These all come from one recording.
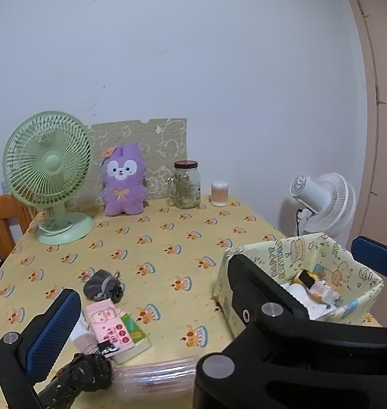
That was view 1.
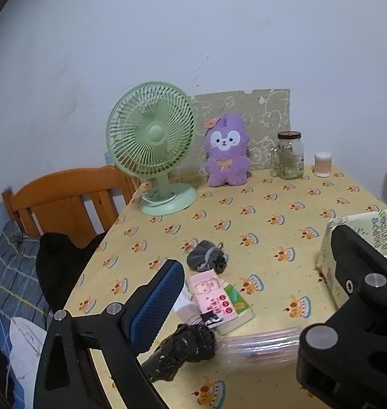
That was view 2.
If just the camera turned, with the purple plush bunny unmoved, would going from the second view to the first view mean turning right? yes
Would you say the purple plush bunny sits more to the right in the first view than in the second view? no
